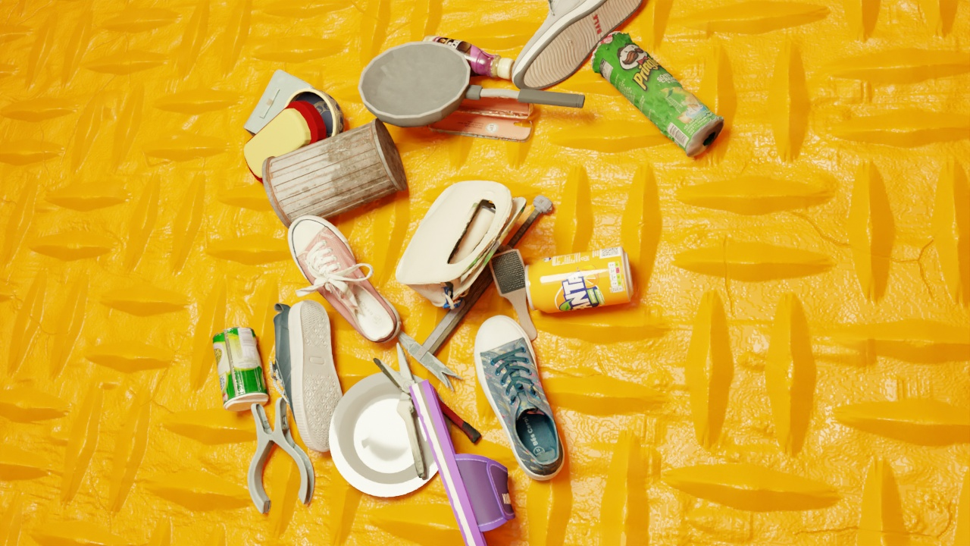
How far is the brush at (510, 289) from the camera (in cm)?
101.1
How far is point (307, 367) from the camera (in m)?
1.005
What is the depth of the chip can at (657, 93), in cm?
104.0
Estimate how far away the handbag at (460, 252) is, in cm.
99.0
